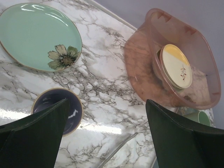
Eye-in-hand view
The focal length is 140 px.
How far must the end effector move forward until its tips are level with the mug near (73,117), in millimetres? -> The mug near (73,117) is 42 mm ahead.
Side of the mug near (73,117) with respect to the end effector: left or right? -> Easy: left.
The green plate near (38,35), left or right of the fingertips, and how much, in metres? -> Best guess: 0.191 m to the left.
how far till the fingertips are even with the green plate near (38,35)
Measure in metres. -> Estimated 0.253 m.
